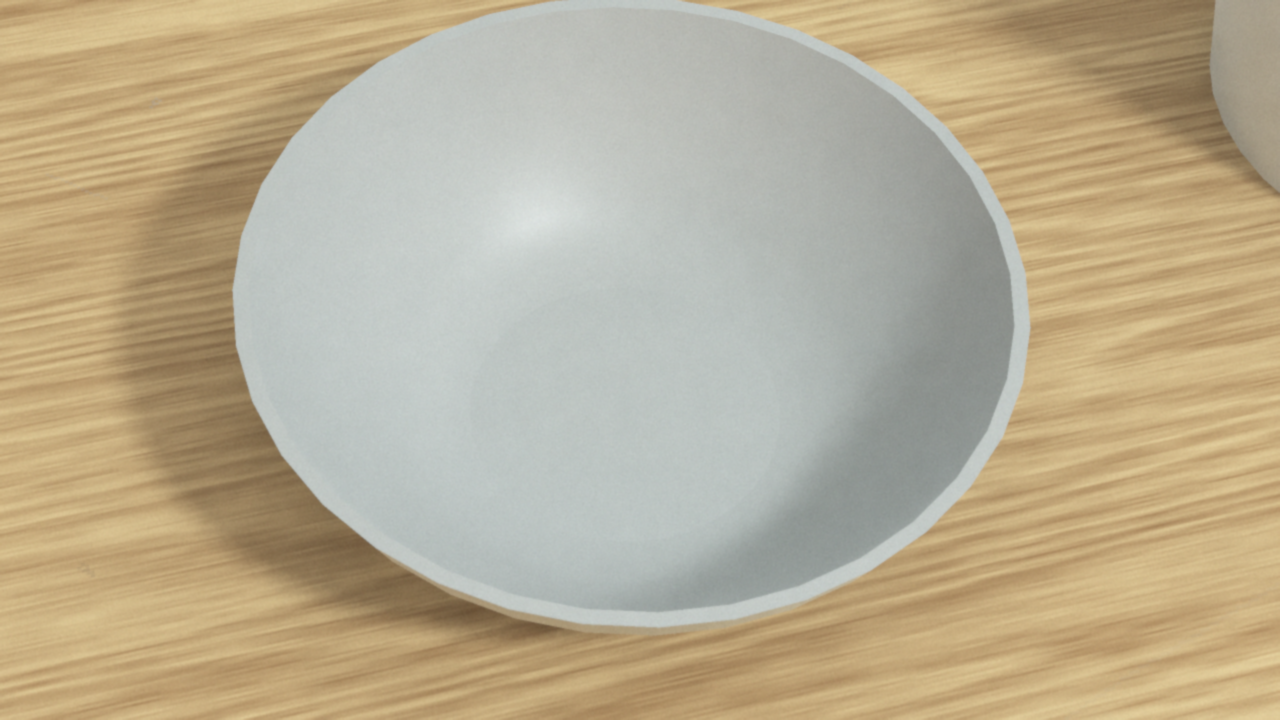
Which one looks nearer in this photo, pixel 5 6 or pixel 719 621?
pixel 719 621

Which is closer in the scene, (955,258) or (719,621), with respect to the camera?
(719,621)

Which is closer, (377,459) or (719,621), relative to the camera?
(719,621)

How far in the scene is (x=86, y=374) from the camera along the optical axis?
502mm

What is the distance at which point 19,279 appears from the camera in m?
0.516

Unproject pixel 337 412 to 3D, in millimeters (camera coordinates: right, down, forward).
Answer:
(-59, 10, 473)

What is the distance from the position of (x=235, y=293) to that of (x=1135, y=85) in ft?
0.740

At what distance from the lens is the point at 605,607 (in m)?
0.455

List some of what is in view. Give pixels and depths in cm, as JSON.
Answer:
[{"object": "bowl", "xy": [631, 314], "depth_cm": 51.2}]

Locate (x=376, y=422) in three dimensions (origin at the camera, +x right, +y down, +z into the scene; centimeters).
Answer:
(-5.3, 1.2, 48.2)

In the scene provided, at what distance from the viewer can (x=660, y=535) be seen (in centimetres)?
48.0

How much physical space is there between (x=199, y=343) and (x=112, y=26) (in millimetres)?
96

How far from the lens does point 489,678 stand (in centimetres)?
46.4

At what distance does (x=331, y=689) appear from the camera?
46.1 cm

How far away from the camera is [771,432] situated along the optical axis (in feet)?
1.627

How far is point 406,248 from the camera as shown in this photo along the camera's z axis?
0.503 m

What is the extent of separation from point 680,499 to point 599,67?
3.77 inches
